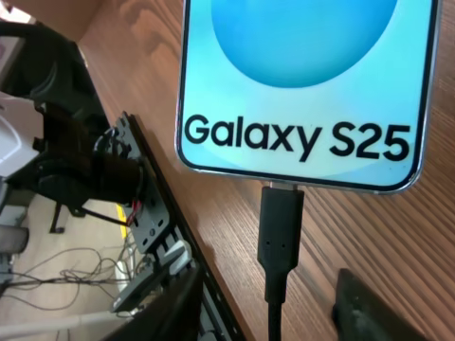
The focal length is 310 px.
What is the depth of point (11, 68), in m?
1.399
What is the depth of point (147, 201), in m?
0.387
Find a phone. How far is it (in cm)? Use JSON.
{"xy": [306, 79], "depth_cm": 8.0}
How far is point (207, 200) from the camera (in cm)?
36.9
